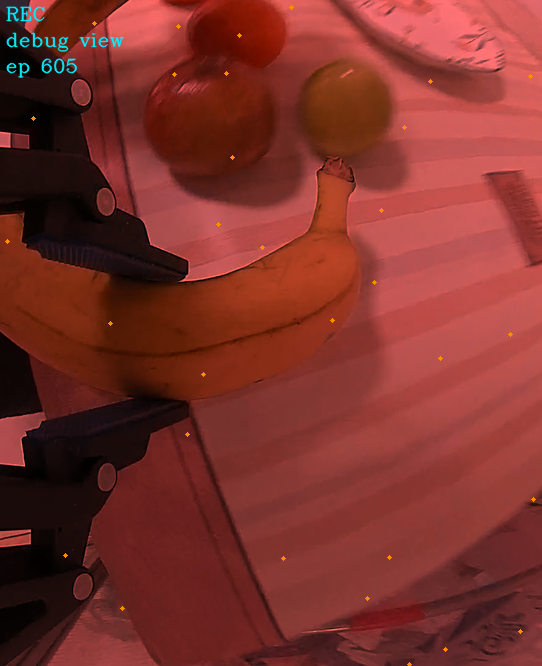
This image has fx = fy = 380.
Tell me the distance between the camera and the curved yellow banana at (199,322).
Roughly 10.3 centimetres.

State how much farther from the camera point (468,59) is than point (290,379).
Roughly 6.8 centimetres.

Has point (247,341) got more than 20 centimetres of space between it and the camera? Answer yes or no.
No.

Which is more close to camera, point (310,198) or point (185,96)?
Point (185,96).

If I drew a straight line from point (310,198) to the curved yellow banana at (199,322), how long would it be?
Roughly 12.2 centimetres.

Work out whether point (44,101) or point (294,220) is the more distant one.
Point (294,220).

